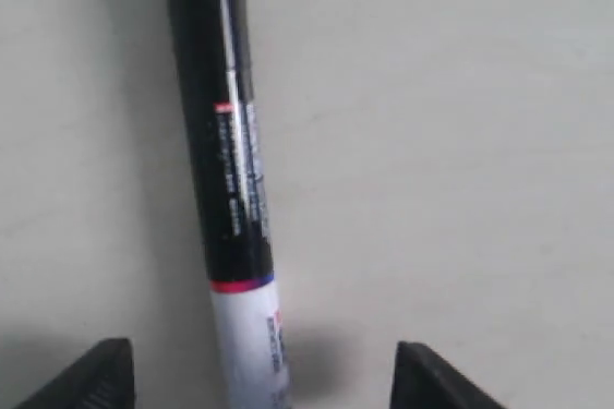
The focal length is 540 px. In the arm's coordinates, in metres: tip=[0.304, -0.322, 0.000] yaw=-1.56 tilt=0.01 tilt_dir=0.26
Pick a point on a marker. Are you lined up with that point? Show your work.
Marker: pixel (243, 273)
Spot straight below the gripper: (270, 380)
Gap right in the image ~ -0.006 m
Gap up in the image ~ 0.026 m
Image right, in the arm's axes = (cos(yaw), sin(yaw)) = (cos(-1.56), sin(-1.56)) = (0.011, -1.000)
Image up, in the arm's axes = (-sin(yaw), cos(yaw)) = (1.000, 0.011)
Move = gap right * image right + gap up * image up = -0.006 * (0.011, -1.000) + 0.026 * (1.000, 0.011) = (0.026, 0.006) m
Goal = tip + move = (0.304, -0.322) + (0.026, 0.006) = (0.330, -0.316) m
Distance to move = sqrt(0.026**2 + 0.006**2) = 0.027 m
Lined up (within 0.02 m)? 0.027 >= 0.02, so no
